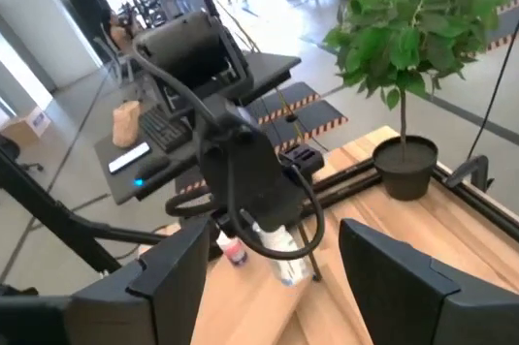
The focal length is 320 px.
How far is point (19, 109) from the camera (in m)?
4.993
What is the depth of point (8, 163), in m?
0.497
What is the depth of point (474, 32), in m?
0.412
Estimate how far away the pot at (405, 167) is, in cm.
67.0
